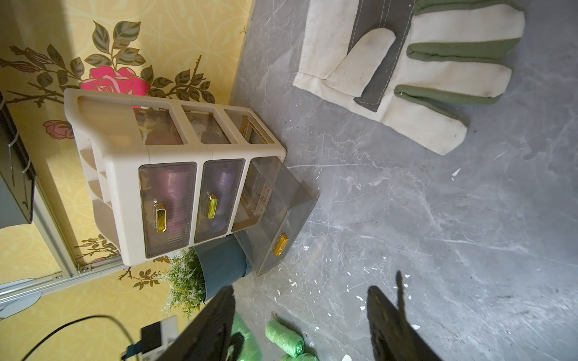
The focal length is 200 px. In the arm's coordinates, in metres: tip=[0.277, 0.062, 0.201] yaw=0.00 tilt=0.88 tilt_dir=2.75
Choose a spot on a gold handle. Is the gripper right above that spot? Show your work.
Gold handle: at (159, 207)
Where the gripper would land: (431, 210)
Error right in the picture ~ -0.289 m
Error up in the picture ~ -0.021 m
Picture right, in the arm's axes = (cos(yaw), sin(yaw)) = (cos(0.00), sin(0.00)) = (1.000, 0.000)
Picture up, in the arm's axes = (-sin(yaw), cos(yaw)) = (0.000, 1.000)
Move = error right * picture right + error up * picture up = -0.289 * (1.000, 0.000) + (-0.021) * (0.000, 1.000) = (-0.289, -0.021) m
Goal = tip + move = (0.277, 0.062) + (-0.289, -0.021) = (-0.012, 0.041) m
Length of the move = sqrt((-0.289)**2 + (-0.021)**2) = 0.290 m
Lined up (within 0.02 m)? 0.290 >= 0.02, so no
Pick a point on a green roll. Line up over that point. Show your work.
Green roll: at (281, 335)
Where the gripper would land: (431, 210)
Error right in the picture ~ -0.242 m
Error up in the picture ~ -0.313 m
Picture right, in the arm's axes = (cos(yaw), sin(yaw)) = (cos(0.00), sin(0.00)) = (1.000, 0.000)
Picture up, in the arm's axes = (-sin(yaw), cos(yaw)) = (0.000, 1.000)
Move = error right * picture right + error up * picture up = -0.242 * (1.000, 0.000) + (-0.313) * (0.000, 1.000) = (-0.242, -0.313) m
Goal = tip + move = (0.277, 0.062) + (-0.242, -0.313) = (0.035, -0.251) m
Length of the move = sqrt((-0.242)**2 + (-0.313)**2) = 0.396 m
Lined up to begin with (within 0.02 m)? 0.396 >= 0.02, so no
